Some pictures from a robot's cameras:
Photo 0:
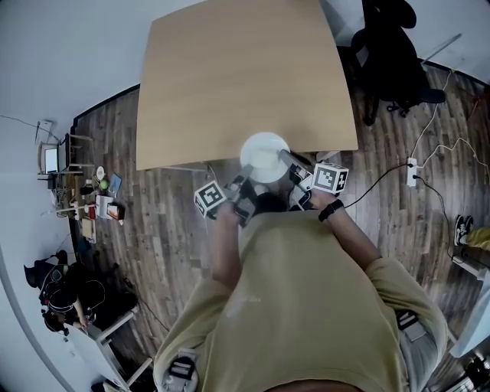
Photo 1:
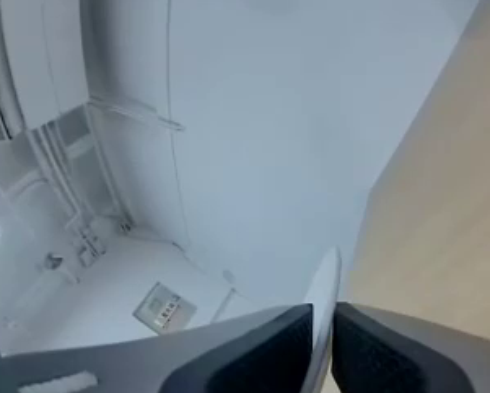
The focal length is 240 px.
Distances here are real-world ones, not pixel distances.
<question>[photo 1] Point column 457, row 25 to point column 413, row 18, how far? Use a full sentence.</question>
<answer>Measured in 3D, the distance from point column 457, row 25 to point column 413, row 18 is 0.16 m.</answer>
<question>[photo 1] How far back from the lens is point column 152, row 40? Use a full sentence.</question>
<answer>Judging by eye, point column 152, row 40 is 1.36 m from the camera.</answer>
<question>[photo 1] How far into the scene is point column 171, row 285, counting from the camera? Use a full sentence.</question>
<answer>The depth of point column 171, row 285 is 2.83 m.</answer>
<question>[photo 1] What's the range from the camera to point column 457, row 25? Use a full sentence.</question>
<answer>The depth of point column 457, row 25 is 0.52 m.</answer>
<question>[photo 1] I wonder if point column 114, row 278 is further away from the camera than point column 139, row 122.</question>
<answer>Yes</answer>
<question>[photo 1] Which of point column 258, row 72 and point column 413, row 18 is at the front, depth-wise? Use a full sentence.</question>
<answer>In the comparison between point column 258, row 72 and point column 413, row 18, the closer to the camera is point column 413, row 18.</answer>
